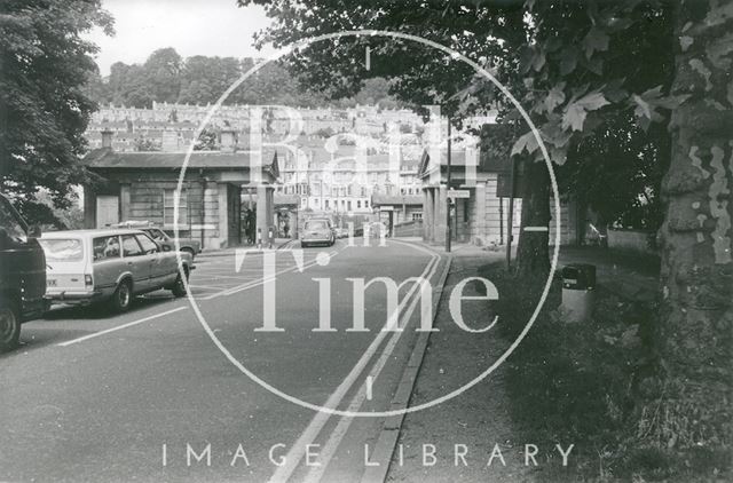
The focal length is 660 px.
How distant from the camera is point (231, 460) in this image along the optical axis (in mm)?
4695

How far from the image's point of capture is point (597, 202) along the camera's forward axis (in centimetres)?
1858

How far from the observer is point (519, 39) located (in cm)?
570

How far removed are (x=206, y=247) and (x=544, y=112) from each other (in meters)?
35.9

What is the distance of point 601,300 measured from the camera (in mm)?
9031

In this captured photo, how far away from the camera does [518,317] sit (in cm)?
922

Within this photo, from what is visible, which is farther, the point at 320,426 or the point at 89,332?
the point at 89,332

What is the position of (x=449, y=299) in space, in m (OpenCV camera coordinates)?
(1.73, 1.21, 13.71)

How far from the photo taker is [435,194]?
44719mm

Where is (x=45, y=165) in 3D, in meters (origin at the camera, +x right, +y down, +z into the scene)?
(-12.80, -3.04, 26.22)

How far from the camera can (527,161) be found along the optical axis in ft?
45.5

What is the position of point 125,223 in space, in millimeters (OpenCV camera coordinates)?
(-9585, -706, 26156)

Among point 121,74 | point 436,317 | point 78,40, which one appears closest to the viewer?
point 436,317

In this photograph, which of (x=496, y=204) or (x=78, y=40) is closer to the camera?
(x=78, y=40)

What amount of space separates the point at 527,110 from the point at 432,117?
18.5 meters

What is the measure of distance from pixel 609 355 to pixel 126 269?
31.2 ft

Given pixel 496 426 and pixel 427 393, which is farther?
pixel 427 393

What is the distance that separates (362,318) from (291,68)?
878 centimetres

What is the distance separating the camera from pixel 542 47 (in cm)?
420

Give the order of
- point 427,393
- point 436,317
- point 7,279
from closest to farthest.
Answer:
point 427,393 < point 7,279 < point 436,317

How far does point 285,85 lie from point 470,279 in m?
8.72

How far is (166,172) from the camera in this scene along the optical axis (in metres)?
39.4

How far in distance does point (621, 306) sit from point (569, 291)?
82cm
